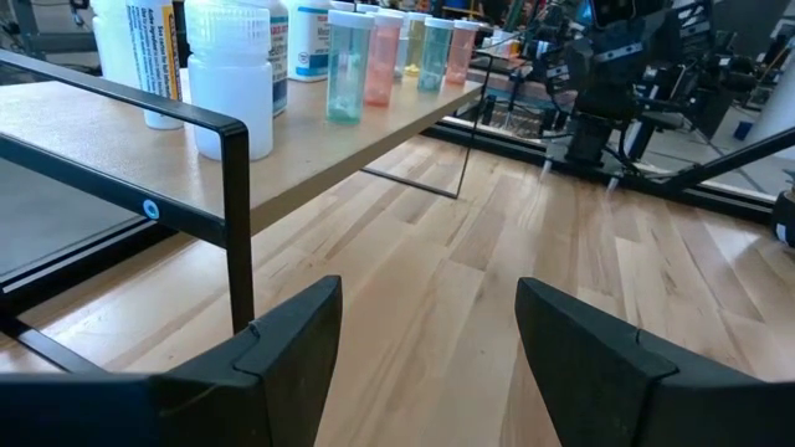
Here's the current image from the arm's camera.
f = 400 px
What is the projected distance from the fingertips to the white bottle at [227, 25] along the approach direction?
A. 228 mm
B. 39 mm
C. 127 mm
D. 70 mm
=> D. 70 mm
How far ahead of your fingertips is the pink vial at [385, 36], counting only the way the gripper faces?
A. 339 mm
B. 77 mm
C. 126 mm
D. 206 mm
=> D. 206 mm
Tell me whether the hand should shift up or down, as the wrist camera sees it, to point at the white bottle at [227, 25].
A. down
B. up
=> B. up
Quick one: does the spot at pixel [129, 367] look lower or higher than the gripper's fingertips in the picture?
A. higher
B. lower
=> B. lower
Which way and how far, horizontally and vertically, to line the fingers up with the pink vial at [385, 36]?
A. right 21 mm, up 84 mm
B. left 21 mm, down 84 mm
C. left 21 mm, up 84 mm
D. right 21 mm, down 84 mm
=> C. left 21 mm, up 84 mm
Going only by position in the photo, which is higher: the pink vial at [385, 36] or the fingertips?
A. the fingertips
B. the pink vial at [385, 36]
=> B. the pink vial at [385, 36]
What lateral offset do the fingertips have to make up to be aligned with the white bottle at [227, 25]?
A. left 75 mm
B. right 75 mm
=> A. left 75 mm
